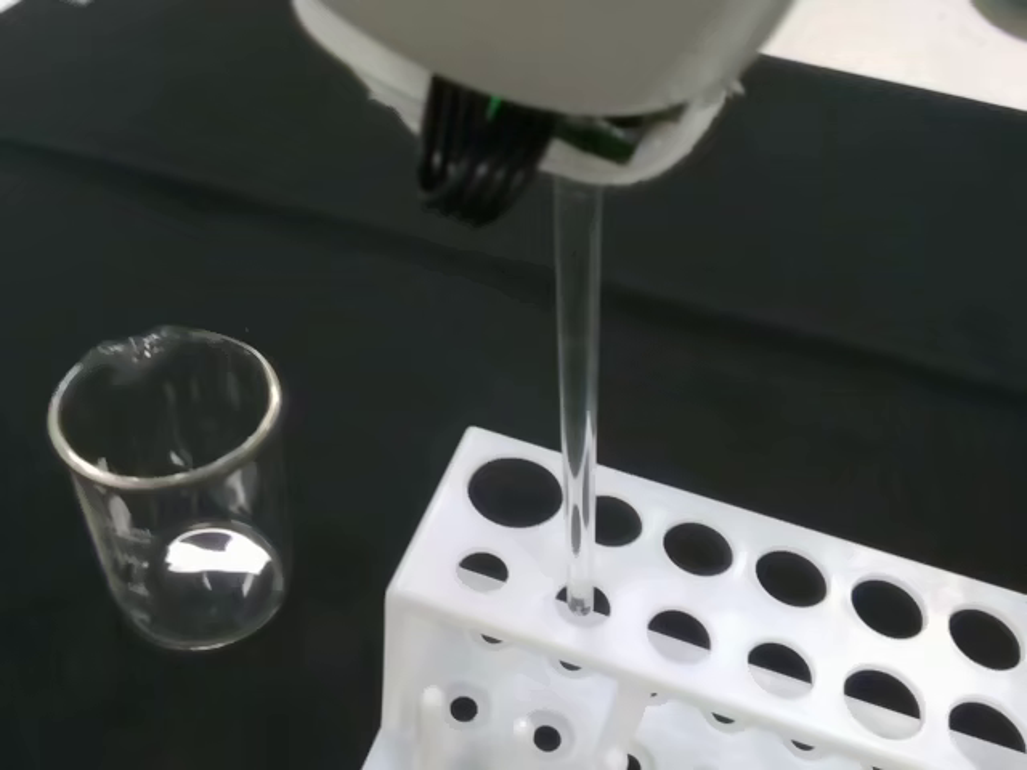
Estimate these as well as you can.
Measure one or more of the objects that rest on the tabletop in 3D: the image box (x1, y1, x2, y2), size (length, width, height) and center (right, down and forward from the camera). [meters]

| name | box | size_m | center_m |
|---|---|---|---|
| clear glass beaker | [48, 327, 290, 650] | [0.068, 0.065, 0.097] | [-0.114, 0.039, 0.341] |

